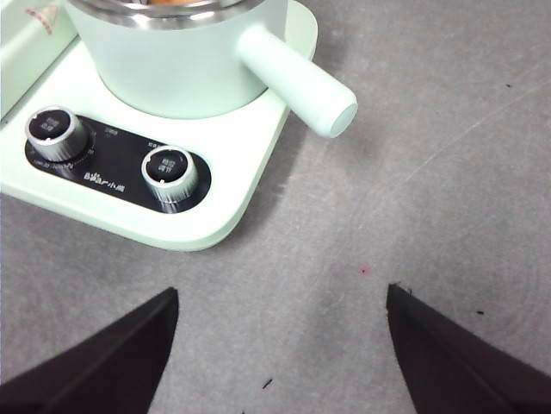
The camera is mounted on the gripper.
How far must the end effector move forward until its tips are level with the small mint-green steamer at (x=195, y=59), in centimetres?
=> 15.7 centimetres
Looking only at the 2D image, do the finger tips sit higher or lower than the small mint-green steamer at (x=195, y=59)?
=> lower
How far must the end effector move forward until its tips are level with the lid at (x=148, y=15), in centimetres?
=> 13.7 centimetres
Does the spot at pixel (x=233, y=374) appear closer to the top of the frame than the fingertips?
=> no
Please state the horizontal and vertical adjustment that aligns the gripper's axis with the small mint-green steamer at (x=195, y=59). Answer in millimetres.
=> left: 55 millimetres, then up: 69 millimetres
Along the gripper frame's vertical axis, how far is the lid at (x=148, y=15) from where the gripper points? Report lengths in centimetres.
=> up: 9.3 centimetres
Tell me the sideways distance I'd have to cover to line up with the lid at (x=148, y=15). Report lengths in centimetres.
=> left: 7.5 centimetres
